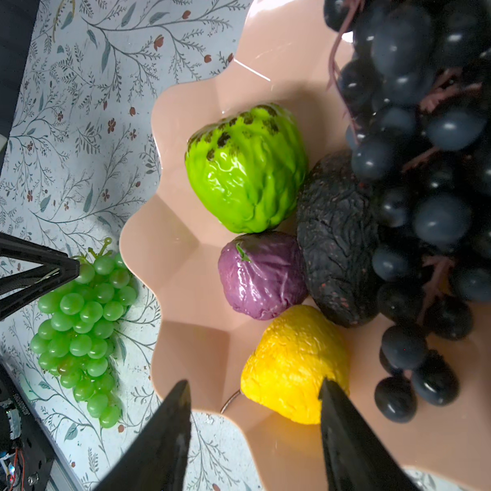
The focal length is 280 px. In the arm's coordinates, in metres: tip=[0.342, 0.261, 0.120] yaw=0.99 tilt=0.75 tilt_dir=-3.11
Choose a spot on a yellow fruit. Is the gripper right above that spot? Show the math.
Yellow fruit: at (291, 361)
Going straight down, the gripper lands at: (300, 366)
Offset right in the picture: about -0.004 m
Offset up in the picture: about 0.002 m
Picture right, in the arm's axes = (cos(yaw), sin(yaw)) = (cos(0.99), sin(0.99)) = (0.549, 0.836)
Picture up, in the arm's axes = (-sin(yaw), cos(yaw)) = (-0.836, 0.549)
Move = offset right * picture right + offset up * picture up = -0.004 * (0.549, 0.836) + 0.002 * (-0.836, 0.549) = (-0.004, -0.002) m
New position = tip + move = (0.342, 0.261) + (-0.004, -0.002) = (0.338, 0.259) m
Length of the move = sqrt((-0.004)^2 + (-0.002)^2) = 0.004 m
Lined up (within 0.02 m)? 0.004 < 0.02, so yes
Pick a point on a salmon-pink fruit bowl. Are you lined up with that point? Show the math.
Salmon-pink fruit bowl: at (185, 238)
Going straight down, the gripper lands at: (300, 366)
Offset right in the picture: about -0.101 m
Offset up in the picture: about 0.066 m
Picture right, in the arm's axes = (cos(yaw), sin(yaw)) = (cos(0.99), sin(0.99)) = (0.549, 0.836)
Picture up, in the arm's axes = (-sin(yaw), cos(yaw)) = (-0.836, 0.549)
Move = offset right * picture right + offset up * picture up = -0.101 * (0.549, 0.836) + 0.066 * (-0.836, 0.549) = (-0.111, -0.048) m
New position = tip + move = (0.342, 0.261) + (-0.111, -0.048) = (0.231, 0.213) m
Length of the move = sqrt((-0.111)^2 + (-0.048)^2) = 0.121 m
Lined up (within 0.02 m)? 0.121 >= 0.02, so no
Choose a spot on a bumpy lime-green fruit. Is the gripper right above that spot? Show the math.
Bumpy lime-green fruit: at (246, 170)
Going straight down, the gripper lands at: (300, 366)
Offset right in the picture: about -0.024 m
Offset up in the picture: about 0.089 m
Picture right, in the arm's axes = (cos(yaw), sin(yaw)) = (cos(0.99), sin(0.99)) = (0.549, 0.836)
Picture up, in the arm's axes = (-sin(yaw), cos(yaw)) = (-0.836, 0.549)
Move = offset right * picture right + offset up * picture up = -0.024 * (0.549, 0.836) + 0.089 * (-0.836, 0.549) = (-0.088, 0.029) m
New position = tip + move = (0.342, 0.261) + (-0.088, 0.029) = (0.254, 0.290) m
Length of the move = sqrt((-0.088)^2 + 0.029^2) = 0.093 m
Lined up (within 0.02 m)? 0.093 >= 0.02, so no
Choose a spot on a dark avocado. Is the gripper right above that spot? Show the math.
Dark avocado: at (333, 238)
Going straight down, the gripper lands at: (300, 366)
Offset right in the picture: about 0.015 m
Offset up in the picture: about 0.058 m
Picture right, in the arm's axes = (cos(yaw), sin(yaw)) = (cos(0.99), sin(0.99)) = (0.549, 0.836)
Picture up, in the arm's axes = (-sin(yaw), cos(yaw)) = (-0.836, 0.549)
Move = offset right * picture right + offset up * picture up = 0.015 * (0.549, 0.836) + 0.058 * (-0.836, 0.549) = (-0.040, 0.044) m
New position = tip + move = (0.342, 0.261) + (-0.040, 0.044) = (0.302, 0.305) m
Length of the move = sqrt((-0.040)^2 + 0.044^2) = 0.059 m
Lined up (within 0.02 m)? 0.059 >= 0.02, so no
